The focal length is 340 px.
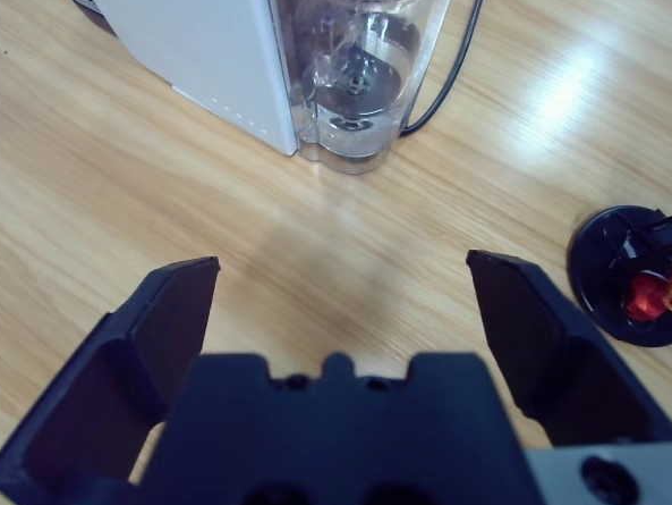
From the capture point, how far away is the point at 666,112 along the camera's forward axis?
0.999 ft

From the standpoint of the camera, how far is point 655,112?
0.304 m

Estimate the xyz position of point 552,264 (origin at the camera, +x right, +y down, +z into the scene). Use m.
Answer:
(0.170, 0.010, 0.264)

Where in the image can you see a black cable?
(452,66)

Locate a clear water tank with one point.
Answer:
[356,72]

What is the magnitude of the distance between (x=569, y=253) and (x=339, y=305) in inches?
7.39

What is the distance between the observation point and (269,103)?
23.0 centimetres

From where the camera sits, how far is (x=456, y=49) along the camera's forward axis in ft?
1.046

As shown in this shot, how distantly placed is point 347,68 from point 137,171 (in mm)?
200

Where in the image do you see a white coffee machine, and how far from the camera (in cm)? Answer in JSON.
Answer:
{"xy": [197, 49], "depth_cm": 22.4}

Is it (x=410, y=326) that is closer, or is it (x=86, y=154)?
(x=410, y=326)

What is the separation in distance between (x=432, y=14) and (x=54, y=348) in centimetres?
32.2

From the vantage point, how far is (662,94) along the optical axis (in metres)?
0.310

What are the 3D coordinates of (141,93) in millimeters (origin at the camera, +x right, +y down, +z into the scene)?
(-171, -139, 304)

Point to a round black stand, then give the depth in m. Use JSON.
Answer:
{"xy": [626, 278], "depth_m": 0.239}

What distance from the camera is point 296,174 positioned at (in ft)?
0.930

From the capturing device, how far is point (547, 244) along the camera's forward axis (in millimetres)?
268

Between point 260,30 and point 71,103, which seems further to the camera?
point 71,103

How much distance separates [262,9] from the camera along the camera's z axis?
0.541 ft

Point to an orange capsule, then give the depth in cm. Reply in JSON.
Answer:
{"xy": [647, 294], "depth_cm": 21.9}

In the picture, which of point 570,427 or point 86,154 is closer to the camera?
point 570,427

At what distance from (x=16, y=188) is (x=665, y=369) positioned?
535 mm
